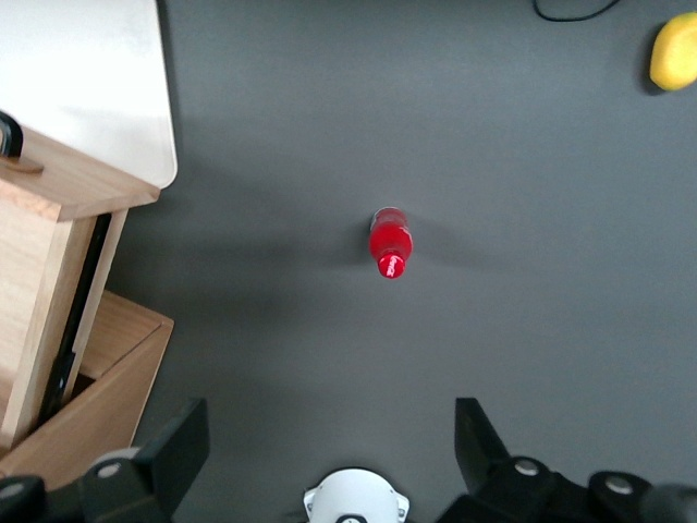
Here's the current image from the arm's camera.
- camera-to-point at (417, 193) distance: 0.595 meters
- camera-to-point at (101, 65) distance: 0.563 meters
- farther target (the point at (232, 426), the point at (198, 117)): the point at (232, 426)
